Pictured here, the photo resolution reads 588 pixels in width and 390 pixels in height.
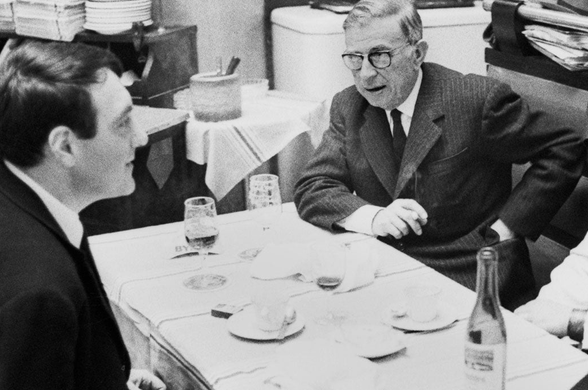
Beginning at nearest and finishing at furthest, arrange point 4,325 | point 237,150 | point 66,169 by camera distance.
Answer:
1. point 4,325
2. point 66,169
3. point 237,150

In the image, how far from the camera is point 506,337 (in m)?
2.02

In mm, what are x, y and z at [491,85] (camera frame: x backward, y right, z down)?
(-3236, 591, -326)

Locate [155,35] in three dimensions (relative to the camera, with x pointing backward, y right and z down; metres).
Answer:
(-5.38, -0.68, -0.78)

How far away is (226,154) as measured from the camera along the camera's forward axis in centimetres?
495

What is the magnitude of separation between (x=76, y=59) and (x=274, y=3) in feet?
13.1

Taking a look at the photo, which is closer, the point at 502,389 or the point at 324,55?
the point at 502,389

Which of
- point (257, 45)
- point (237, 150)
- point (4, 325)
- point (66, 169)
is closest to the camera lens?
point (4, 325)

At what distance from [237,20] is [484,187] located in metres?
2.83

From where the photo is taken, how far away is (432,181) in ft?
10.7

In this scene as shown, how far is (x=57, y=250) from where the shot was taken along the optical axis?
189 centimetres

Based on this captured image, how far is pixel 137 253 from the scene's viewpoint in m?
2.86

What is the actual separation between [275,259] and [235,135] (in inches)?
92.2

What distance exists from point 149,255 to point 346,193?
2.06ft

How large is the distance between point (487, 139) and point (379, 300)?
963 millimetres

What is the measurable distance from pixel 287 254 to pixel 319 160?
765mm

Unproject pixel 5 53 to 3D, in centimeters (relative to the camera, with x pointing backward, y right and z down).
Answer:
(-555, -145, -71)

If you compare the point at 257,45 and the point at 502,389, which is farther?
the point at 257,45

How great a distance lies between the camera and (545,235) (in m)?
3.41

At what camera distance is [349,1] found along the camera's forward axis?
242 inches

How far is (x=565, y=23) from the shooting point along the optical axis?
327cm

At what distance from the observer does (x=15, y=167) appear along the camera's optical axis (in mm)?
2071
